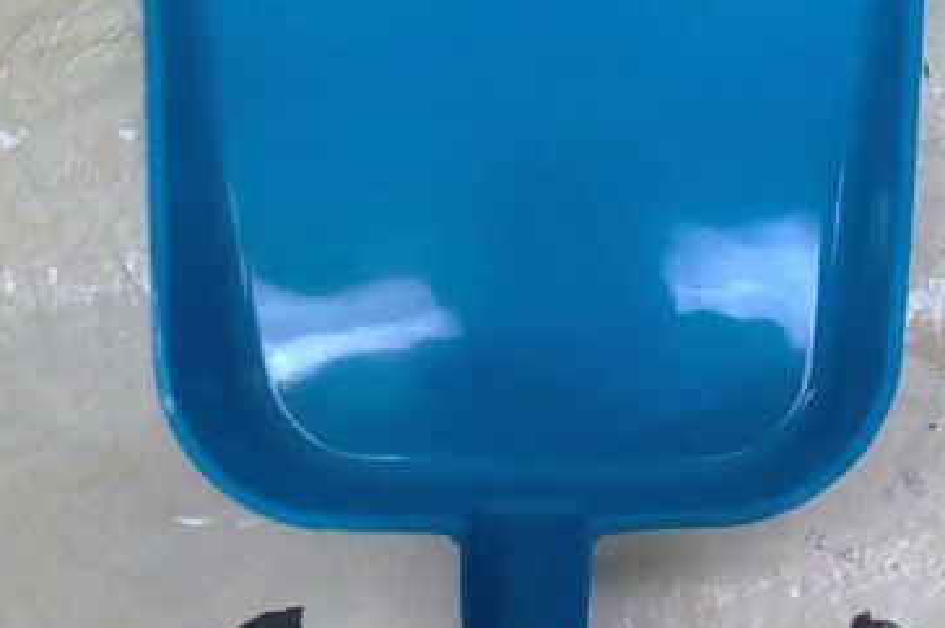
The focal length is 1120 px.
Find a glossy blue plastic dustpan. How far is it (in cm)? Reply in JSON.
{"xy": [530, 219], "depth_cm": 19.5}
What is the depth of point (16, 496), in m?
0.20
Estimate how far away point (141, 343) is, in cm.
19.8
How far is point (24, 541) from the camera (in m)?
0.20
